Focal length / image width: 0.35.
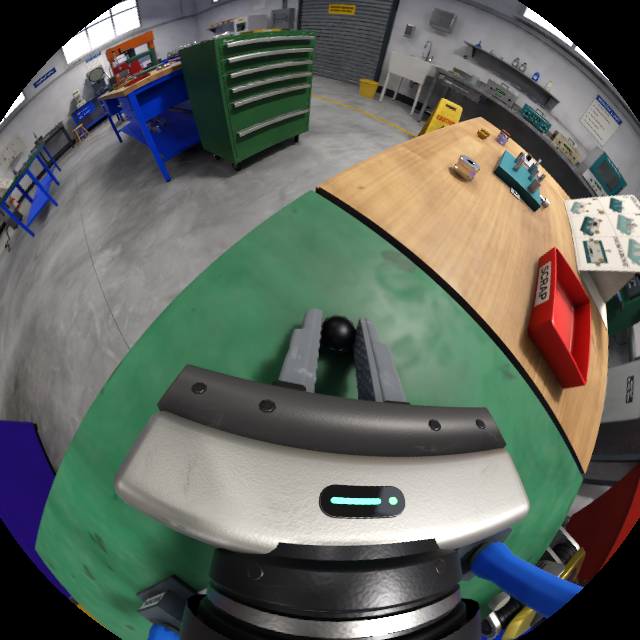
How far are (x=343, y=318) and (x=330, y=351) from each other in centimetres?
2.3

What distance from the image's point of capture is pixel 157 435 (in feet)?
0.128

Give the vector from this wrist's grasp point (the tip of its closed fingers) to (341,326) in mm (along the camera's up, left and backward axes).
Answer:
(0, -1, 12)

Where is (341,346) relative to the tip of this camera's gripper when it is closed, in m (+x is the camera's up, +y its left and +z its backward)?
(-0.012, -0.001, 0.012)

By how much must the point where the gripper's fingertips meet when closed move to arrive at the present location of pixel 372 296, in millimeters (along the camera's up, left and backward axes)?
(22, -28, -19)

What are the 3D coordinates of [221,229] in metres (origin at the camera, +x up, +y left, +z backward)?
(0.506, 0.551, -1.116)

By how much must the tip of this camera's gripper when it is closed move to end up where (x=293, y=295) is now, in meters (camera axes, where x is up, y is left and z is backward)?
(0.022, 0.032, -0.014)

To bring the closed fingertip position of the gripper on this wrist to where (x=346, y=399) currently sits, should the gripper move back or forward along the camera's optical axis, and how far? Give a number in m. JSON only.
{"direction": "back", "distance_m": 0.088}

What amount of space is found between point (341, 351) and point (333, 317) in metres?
0.023

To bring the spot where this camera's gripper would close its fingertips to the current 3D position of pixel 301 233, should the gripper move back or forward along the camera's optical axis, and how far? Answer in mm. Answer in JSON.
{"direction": "forward", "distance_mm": 32}

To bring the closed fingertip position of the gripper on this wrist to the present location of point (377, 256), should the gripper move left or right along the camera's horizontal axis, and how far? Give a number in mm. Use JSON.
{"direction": "right", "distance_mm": 37}

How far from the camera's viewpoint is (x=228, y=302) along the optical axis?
16.0 centimetres

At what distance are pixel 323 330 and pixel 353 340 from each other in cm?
2.1

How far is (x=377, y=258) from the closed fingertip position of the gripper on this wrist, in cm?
7.4

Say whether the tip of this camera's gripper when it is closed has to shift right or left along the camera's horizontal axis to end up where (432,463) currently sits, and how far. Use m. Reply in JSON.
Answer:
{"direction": "right", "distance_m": 0.017}

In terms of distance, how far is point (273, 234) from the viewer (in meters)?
0.182

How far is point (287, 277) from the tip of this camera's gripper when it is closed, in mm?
55

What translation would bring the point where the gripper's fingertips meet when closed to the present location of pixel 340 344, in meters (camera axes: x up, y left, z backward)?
(-0.011, 0.000, 0.013)

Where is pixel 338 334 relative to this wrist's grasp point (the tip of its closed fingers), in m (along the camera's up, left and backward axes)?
(-0.005, 0.001, 0.013)

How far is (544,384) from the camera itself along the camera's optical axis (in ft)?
0.529
